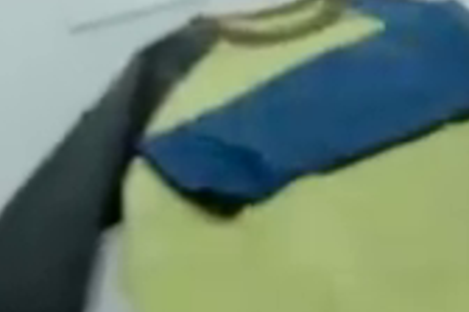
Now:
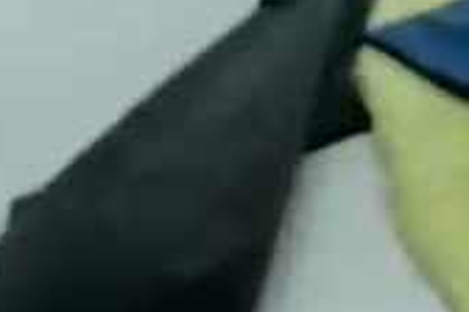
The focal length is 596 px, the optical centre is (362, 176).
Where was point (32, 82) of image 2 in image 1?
[50, 126]
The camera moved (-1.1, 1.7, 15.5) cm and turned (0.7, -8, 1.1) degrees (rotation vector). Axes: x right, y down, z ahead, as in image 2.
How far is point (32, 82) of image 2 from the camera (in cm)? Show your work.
Match in image 1: (50, 126)
Lens distortion: too large to triangulate
Estimated depth ≈ 23.6 cm
